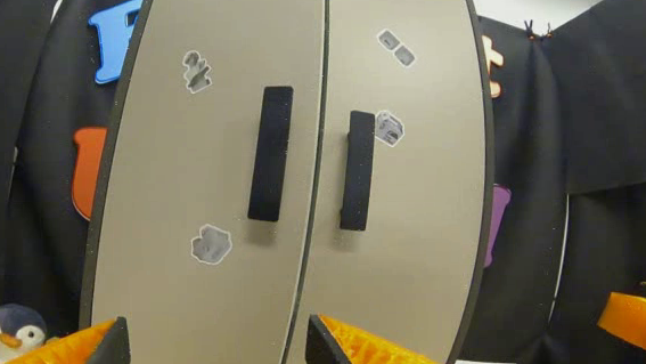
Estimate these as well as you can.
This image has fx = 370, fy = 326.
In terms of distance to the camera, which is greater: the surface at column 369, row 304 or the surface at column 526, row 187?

The surface at column 526, row 187.

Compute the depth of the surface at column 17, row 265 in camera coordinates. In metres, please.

0.735 m.

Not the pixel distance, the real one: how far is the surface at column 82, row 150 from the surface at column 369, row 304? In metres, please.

0.921 m.

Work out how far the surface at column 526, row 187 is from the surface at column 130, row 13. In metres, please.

1.455 m.

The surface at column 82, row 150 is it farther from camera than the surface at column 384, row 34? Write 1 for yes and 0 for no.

1

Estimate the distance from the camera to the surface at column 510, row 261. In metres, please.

1.038 m.

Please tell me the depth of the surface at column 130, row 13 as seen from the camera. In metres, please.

0.962 m.

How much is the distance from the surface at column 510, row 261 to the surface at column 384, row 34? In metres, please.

0.949 m.

